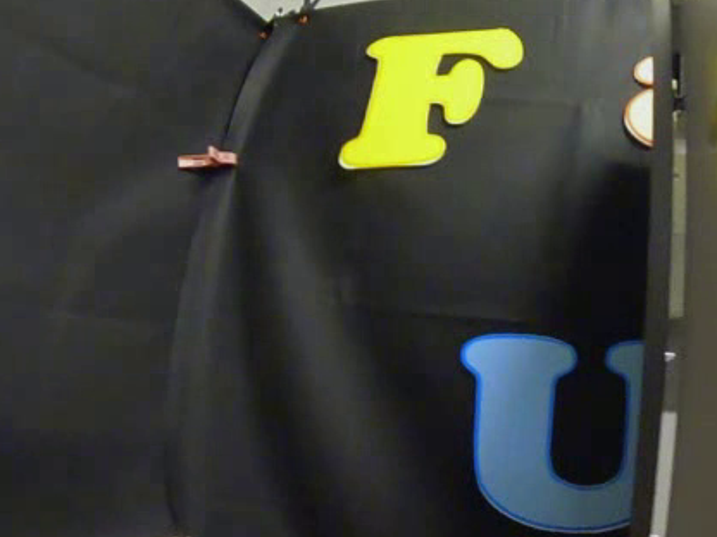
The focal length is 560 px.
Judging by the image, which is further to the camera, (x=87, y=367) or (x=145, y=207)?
(x=145, y=207)

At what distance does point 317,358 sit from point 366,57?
2.082 feet

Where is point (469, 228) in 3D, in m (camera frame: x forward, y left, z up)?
(0.838, -0.168, 0.072)

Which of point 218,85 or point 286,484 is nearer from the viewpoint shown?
point 286,484

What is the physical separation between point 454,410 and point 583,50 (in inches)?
28.38

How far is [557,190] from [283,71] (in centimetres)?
63.1

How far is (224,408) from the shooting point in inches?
34.64

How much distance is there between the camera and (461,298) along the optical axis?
2.683 ft

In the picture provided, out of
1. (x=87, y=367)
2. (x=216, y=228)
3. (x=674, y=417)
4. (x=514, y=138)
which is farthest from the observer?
(x=216, y=228)

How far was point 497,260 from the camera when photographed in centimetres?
80.8

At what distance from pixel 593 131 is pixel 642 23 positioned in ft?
0.949

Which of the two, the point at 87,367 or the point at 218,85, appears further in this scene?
the point at 218,85

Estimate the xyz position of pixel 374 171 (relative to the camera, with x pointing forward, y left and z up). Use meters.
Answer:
(0.927, -0.020, 0.185)

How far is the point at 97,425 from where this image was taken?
73.8cm

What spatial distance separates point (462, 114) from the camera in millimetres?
891

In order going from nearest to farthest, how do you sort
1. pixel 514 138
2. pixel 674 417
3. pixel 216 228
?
pixel 674 417 → pixel 514 138 → pixel 216 228

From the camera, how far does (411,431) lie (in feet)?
2.640

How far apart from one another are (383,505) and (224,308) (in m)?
0.446

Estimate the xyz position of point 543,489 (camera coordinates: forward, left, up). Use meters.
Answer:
(0.706, -0.256, -0.365)

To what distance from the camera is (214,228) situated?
0.960 metres

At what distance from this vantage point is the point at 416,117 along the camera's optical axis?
36.26 inches

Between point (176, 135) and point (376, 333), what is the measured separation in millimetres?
536

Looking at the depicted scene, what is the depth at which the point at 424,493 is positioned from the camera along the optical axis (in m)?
0.776
